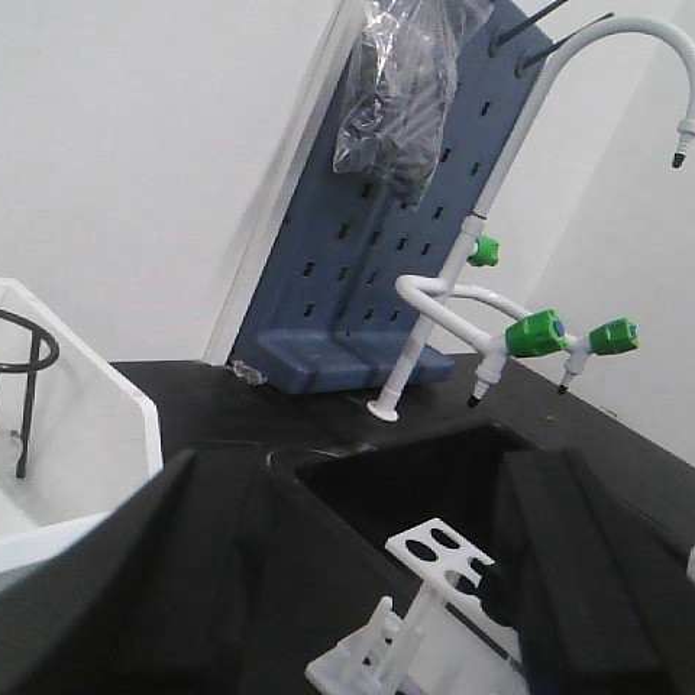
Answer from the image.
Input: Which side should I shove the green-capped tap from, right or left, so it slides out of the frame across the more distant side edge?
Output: right
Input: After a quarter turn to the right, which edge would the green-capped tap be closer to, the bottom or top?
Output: bottom
